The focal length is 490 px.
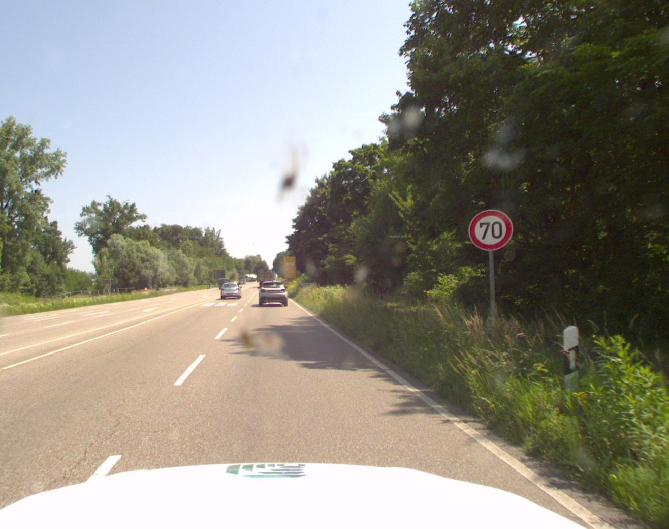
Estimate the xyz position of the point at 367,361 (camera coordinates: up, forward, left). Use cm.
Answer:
(-182, 943, -54)

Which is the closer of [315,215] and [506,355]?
[506,355]

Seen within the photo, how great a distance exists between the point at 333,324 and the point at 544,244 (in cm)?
848

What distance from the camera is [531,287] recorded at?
68.1 feet

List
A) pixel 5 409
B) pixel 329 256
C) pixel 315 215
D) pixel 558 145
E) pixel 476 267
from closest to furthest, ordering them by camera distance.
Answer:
pixel 5 409, pixel 558 145, pixel 476 267, pixel 329 256, pixel 315 215

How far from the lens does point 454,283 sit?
96.6 feet

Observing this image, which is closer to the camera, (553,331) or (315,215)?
(553,331)

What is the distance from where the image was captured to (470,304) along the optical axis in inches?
942

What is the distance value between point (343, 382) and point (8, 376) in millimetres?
5810

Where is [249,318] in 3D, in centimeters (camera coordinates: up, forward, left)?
(-234, 2118, 386)

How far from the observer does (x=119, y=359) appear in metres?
9.69

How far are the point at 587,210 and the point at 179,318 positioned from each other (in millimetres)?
16023

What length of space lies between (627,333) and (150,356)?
1208cm

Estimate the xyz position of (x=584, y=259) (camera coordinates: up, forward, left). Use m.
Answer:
(0.18, 22.04, -9.95)

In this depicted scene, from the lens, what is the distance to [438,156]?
13.1 m

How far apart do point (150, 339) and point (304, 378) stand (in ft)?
23.0

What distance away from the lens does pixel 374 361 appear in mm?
9395

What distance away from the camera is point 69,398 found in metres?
6.25

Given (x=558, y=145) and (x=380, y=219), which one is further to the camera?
(x=380, y=219)

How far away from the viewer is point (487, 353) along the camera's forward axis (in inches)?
265

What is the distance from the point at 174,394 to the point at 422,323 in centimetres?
476

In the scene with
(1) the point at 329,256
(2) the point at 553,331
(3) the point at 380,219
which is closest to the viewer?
(2) the point at 553,331

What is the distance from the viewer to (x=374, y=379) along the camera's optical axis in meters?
7.75
